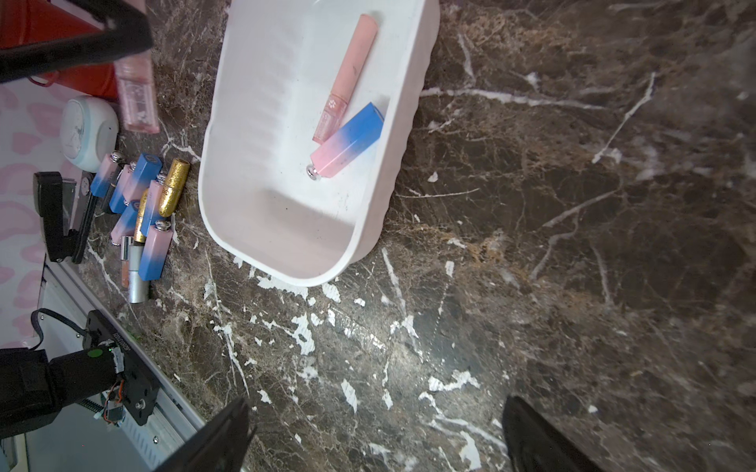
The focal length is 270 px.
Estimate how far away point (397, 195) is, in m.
0.226
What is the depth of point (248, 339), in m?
0.300
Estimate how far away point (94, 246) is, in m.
0.451
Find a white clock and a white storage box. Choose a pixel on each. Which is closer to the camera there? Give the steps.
White clock: at (90, 120), depth ≈ 38.3 cm
White storage box: at (297, 225), depth ≈ 26.6 cm
Compare the depths: 26.6 < 38.3
Closer: white storage box
